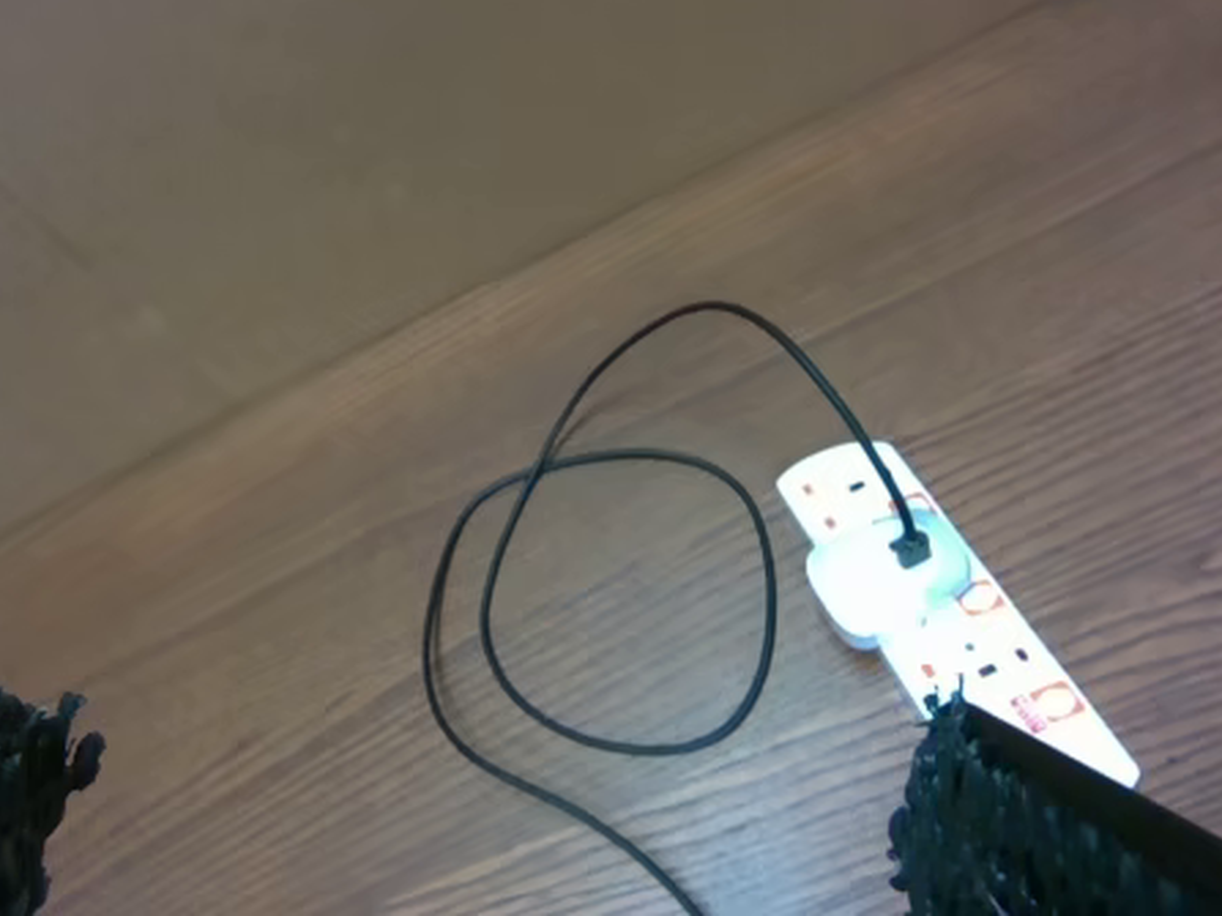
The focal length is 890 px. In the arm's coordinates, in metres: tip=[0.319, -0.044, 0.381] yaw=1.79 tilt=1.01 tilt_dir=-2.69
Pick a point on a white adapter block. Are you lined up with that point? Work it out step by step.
White adapter block: pixel (971, 646)
Where the gripper would land, going straight down: (778, 903)
Offset right in the image ~ 0.104 m
Offset up in the image ~ 0.104 m
Image right, in the arm's axes = (cos(yaw), sin(yaw)) = (cos(1.79), sin(1.79)) = (-0.217, 0.976)
Image up, in the arm's axes = (-sin(yaw), cos(yaw)) = (-0.976, -0.217)
Move = offset right * image right + offset up * image up = 0.104 * (-0.217, 0.976) + 0.104 * (-0.976, -0.217) = (-0.124, 0.079) m
Target = tip + move = (0.319, -0.044) + (-0.124, 0.079) = (0.195, 0.035) m
Length of the move = sqrt((-0.124)**2 + 0.079**2) = 0.147 m
Lined up (within 0.02 m)? 0.147 >= 0.02, so no
